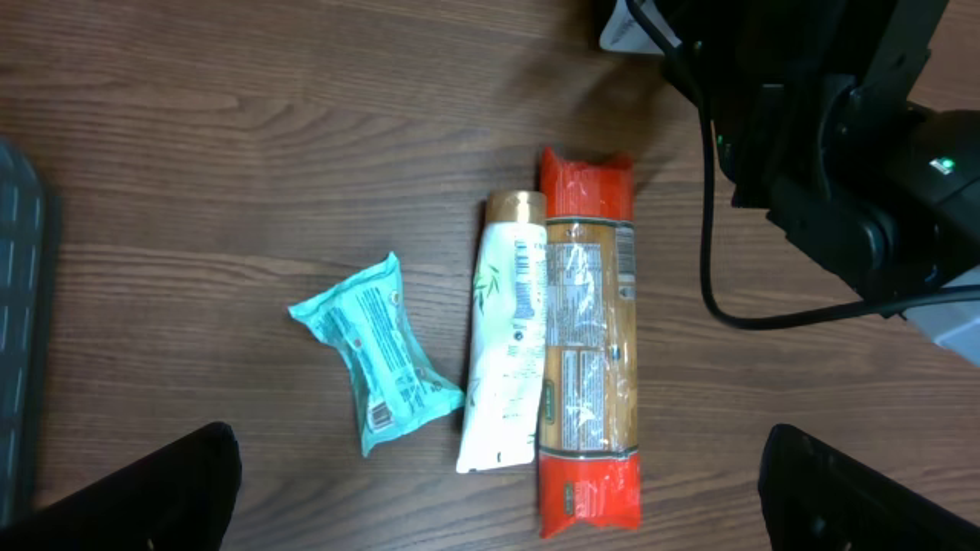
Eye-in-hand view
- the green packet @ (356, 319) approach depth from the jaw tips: 23.1 cm
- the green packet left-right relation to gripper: left
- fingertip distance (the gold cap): 29.4 cm
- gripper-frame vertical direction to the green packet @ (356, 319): down
